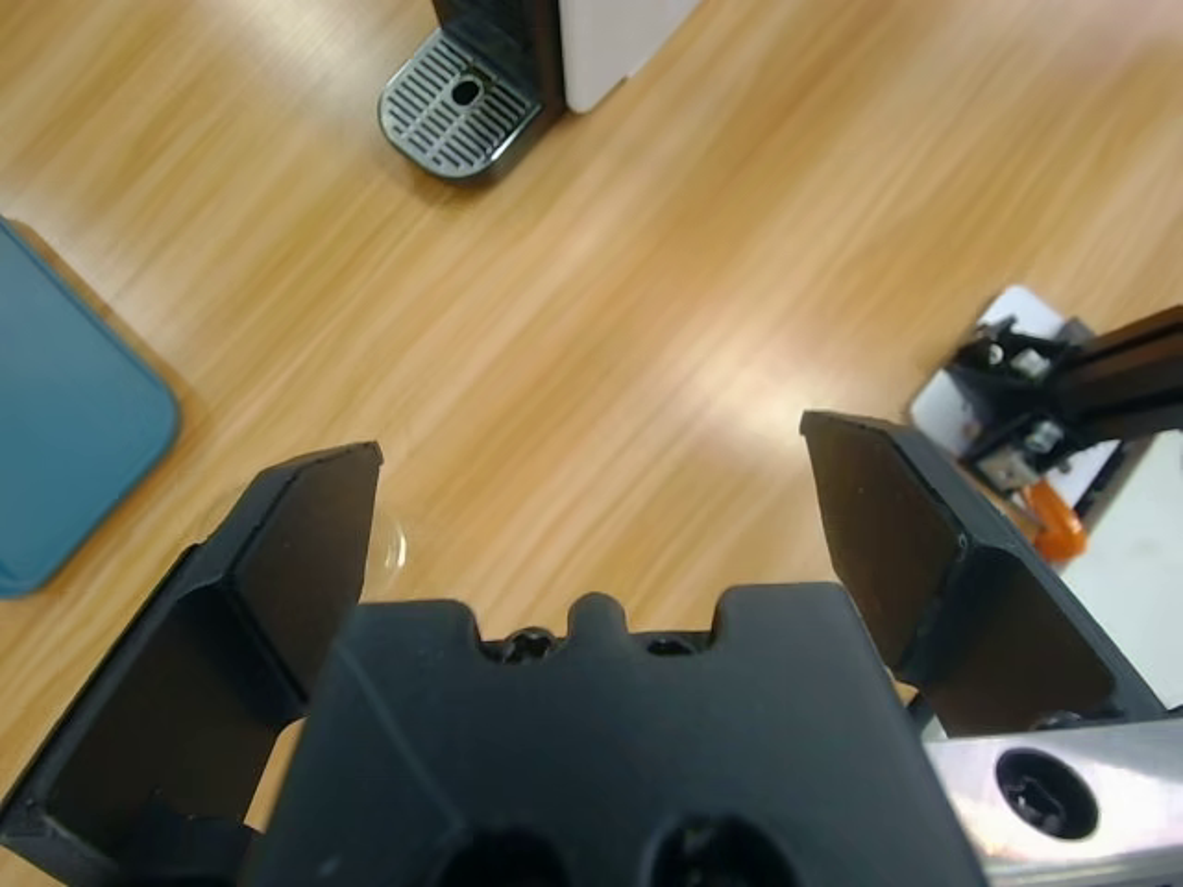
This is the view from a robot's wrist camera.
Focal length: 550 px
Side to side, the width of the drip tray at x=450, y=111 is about 8.1 cm.
